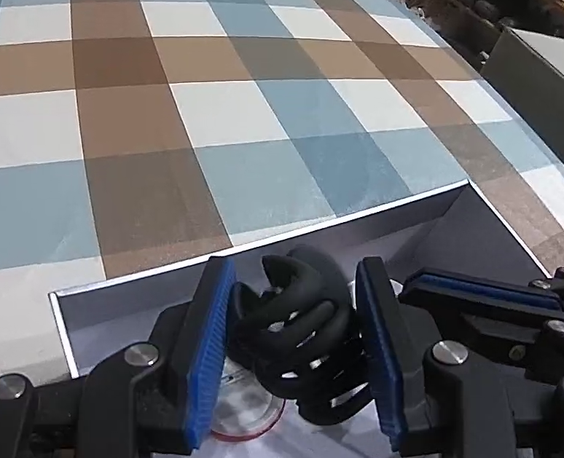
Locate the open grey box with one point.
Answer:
[253, 253]

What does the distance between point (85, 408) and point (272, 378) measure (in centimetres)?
4.8

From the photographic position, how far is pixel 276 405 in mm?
172

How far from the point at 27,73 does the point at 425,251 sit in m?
0.268

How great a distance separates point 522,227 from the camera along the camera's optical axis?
293 mm

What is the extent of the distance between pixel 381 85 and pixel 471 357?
1.053ft

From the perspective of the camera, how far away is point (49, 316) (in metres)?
0.169

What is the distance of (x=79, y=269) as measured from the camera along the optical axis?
0.612 feet

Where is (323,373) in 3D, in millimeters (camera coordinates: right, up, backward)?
(10, -35, -104)

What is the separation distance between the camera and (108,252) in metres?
0.197

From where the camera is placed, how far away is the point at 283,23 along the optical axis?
1.249ft

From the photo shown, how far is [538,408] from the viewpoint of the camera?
6.8 centimetres

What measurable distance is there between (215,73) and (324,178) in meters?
0.114

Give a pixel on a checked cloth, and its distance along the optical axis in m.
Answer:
(76, 100), 0.249 m

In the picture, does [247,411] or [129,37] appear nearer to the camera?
[247,411]

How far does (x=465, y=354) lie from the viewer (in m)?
0.079

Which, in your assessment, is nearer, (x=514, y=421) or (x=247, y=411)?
(x=514, y=421)

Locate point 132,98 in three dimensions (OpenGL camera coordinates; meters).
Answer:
(-0.096, 0.080, -0.264)
